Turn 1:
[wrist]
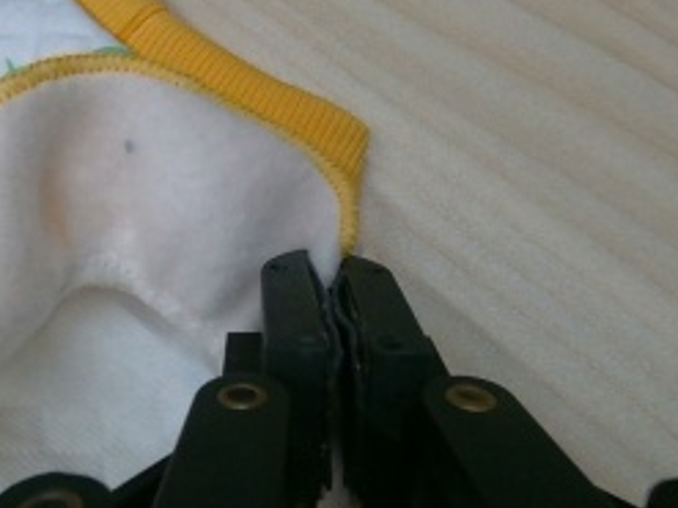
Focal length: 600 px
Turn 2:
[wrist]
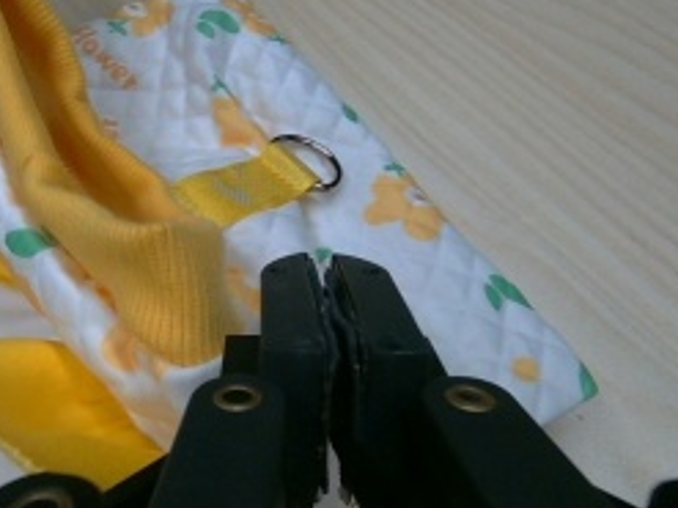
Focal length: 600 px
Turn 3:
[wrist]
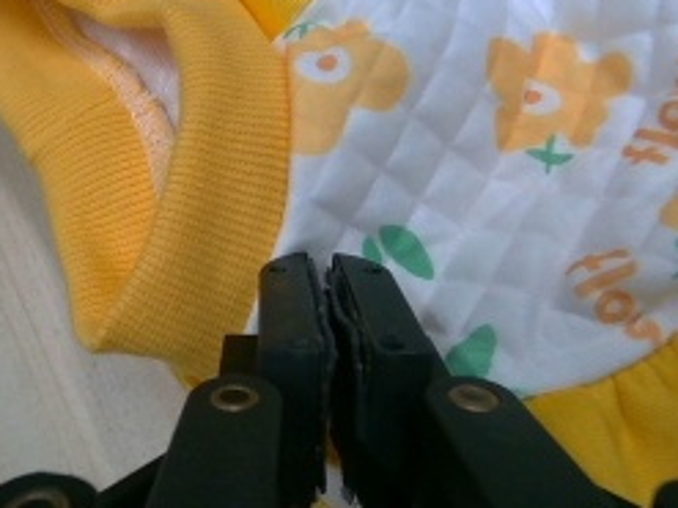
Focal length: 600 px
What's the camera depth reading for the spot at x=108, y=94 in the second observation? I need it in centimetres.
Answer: Approx. 19.2 centimetres
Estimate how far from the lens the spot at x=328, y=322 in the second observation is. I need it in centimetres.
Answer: Approx. 8.6 centimetres
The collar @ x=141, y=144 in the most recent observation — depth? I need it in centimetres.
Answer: Approx. 9.6 centimetres
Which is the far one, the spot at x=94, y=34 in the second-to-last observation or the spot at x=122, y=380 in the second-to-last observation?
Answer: The spot at x=94, y=34 in the second-to-last observation
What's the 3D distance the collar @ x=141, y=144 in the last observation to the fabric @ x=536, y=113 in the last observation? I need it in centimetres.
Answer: Approx. 6.6 centimetres
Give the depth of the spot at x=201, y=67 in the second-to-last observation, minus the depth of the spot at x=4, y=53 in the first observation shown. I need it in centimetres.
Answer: 10.1 centimetres
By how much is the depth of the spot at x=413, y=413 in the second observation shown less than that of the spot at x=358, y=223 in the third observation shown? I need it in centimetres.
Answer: 2.2 centimetres
